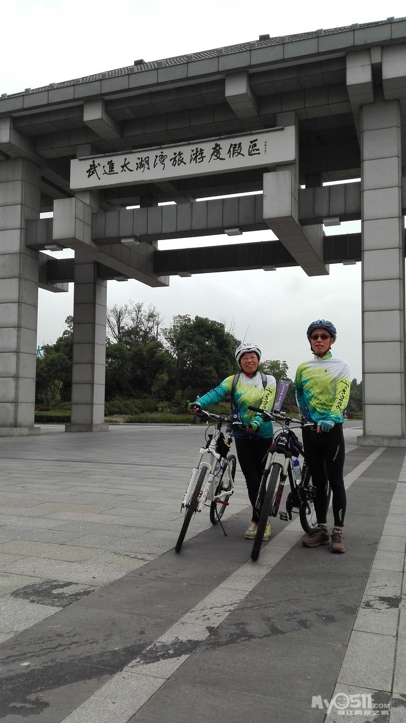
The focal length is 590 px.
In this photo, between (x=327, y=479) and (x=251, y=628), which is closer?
(x=251, y=628)

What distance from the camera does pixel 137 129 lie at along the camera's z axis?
19.0 metres

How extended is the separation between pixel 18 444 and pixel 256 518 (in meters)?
12.5

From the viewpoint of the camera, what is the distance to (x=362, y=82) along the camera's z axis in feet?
50.6

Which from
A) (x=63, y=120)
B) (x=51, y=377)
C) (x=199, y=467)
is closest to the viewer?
(x=199, y=467)

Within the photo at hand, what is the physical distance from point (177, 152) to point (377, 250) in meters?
6.74

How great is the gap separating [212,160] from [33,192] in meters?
6.82

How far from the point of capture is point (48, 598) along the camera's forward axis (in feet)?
11.9

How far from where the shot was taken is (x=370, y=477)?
30.8 ft

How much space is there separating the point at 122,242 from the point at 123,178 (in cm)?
196

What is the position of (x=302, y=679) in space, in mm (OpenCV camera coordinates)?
(430, 1374, 2568)

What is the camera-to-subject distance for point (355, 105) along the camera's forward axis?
16.4 metres

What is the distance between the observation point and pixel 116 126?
18953 millimetres

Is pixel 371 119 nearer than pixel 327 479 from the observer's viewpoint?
No

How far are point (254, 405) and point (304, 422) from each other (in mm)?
552

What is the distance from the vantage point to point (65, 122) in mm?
19156

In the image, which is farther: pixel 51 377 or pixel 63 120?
pixel 51 377

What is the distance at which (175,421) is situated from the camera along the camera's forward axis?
37.6 meters

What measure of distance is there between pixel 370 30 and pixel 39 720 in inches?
672

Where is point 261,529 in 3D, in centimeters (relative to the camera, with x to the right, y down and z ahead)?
(43, 124, 438)

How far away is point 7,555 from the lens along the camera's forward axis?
4582 mm

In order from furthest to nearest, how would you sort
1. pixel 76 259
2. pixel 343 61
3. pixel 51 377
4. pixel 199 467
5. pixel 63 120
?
1. pixel 51 377
2. pixel 76 259
3. pixel 63 120
4. pixel 343 61
5. pixel 199 467

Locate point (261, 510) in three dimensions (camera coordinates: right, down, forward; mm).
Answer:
(430, 1100, 4387)
